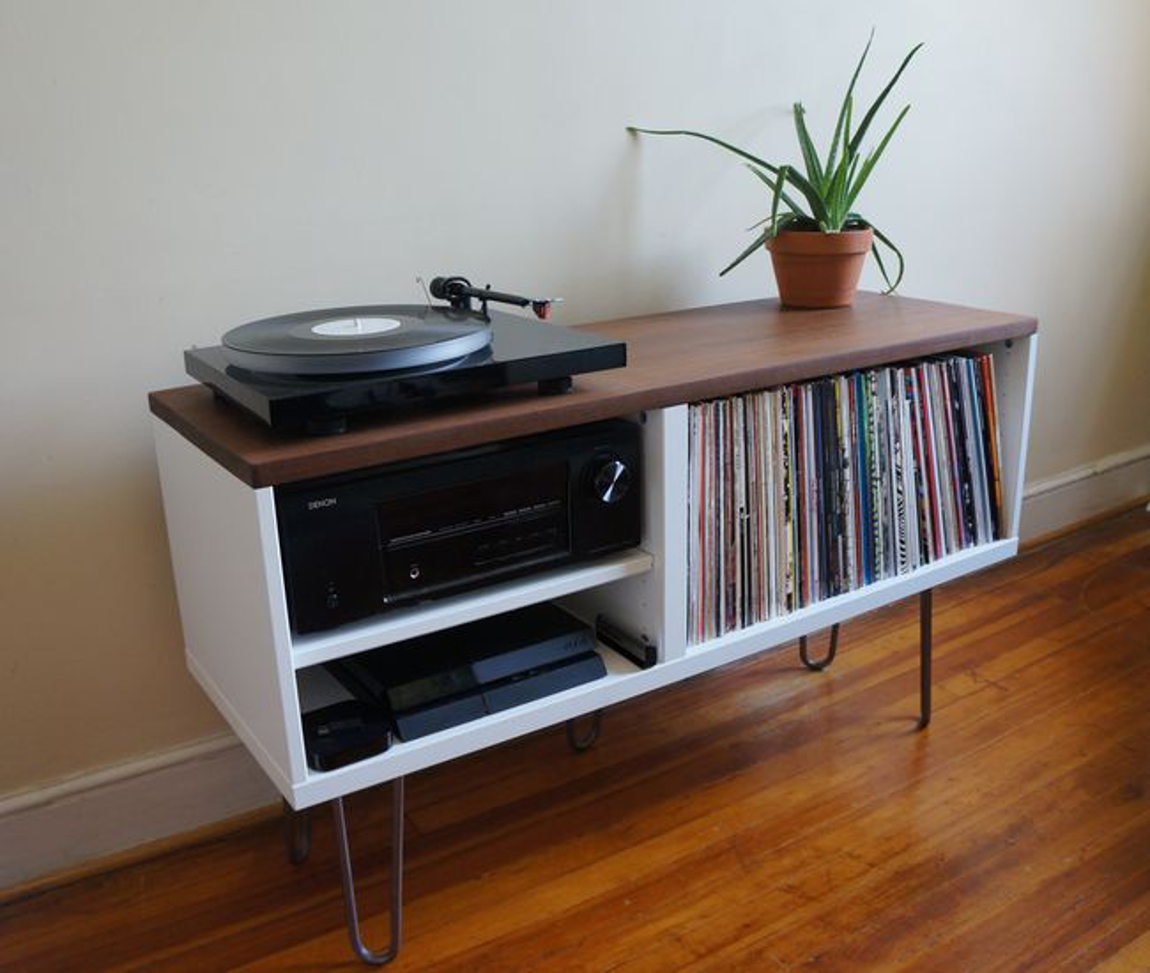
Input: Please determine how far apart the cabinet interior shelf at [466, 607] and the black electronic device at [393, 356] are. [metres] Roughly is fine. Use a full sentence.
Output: The Euclidean distance from the cabinet interior shelf at [466, 607] to the black electronic device at [393, 356] measures 0.3 meters.
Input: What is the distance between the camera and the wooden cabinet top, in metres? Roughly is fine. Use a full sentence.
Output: The distance between the lens and the wooden cabinet top is 1.9 meters.
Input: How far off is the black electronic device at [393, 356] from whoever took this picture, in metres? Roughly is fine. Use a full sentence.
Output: The z-distance from the camera to the black electronic device at [393, 356] is 1.7 meters.
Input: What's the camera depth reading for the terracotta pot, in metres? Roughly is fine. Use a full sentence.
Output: The terracotta pot lies at roughly 2.3 meters from the camera.
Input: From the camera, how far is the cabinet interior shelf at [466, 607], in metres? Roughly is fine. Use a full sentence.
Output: The depth at the cabinet interior shelf at [466, 607] is 1.9 meters.
